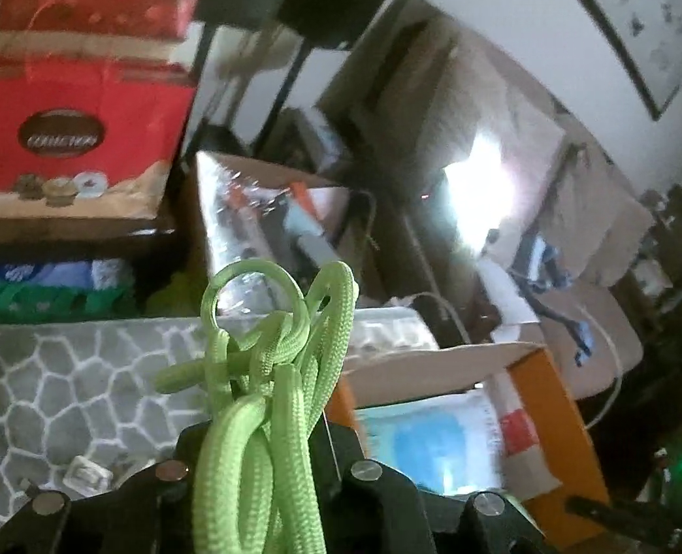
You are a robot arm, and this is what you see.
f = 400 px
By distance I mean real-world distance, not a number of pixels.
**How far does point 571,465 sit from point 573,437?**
0.031 metres or so.

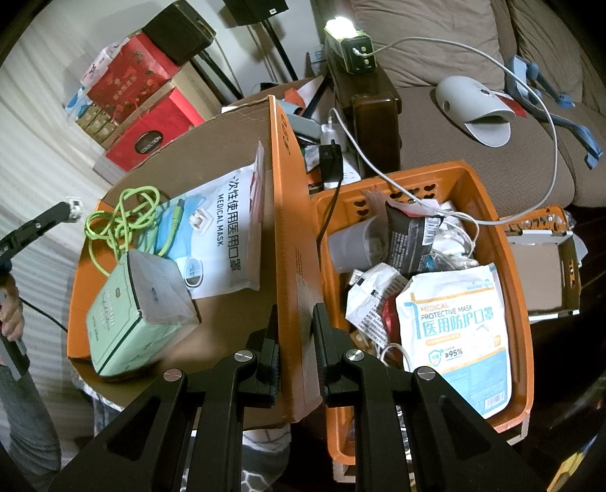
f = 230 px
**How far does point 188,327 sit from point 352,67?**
0.471 metres or so.

